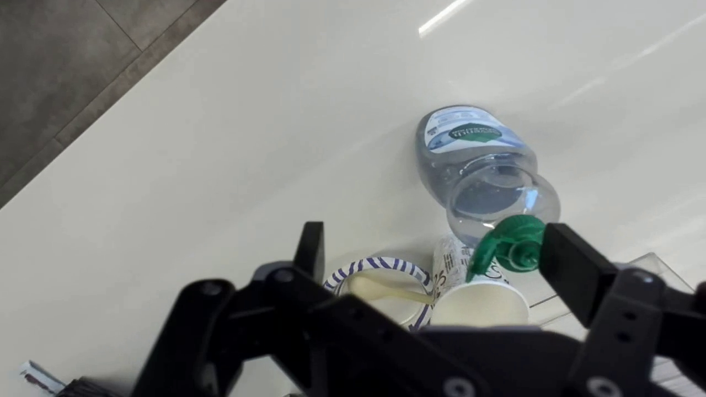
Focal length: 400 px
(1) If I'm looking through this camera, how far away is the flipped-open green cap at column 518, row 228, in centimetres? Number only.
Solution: 19.8
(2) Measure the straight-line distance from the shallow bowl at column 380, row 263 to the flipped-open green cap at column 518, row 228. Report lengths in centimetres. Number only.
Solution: 24.4
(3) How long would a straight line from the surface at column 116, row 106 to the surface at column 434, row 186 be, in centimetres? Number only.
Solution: 32.4
